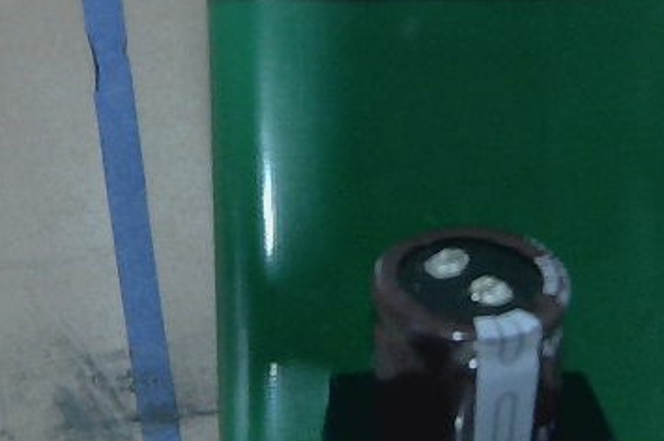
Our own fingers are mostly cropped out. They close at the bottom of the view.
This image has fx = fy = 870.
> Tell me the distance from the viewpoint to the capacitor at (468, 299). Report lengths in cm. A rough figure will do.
The distance between the camera and the capacitor at (468, 299) comes out to 14 cm.
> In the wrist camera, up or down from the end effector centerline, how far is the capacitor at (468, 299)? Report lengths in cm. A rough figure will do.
For the arm to point straight at the capacitor at (468, 299), its up/down shift in the gripper's own frame is 3 cm up.
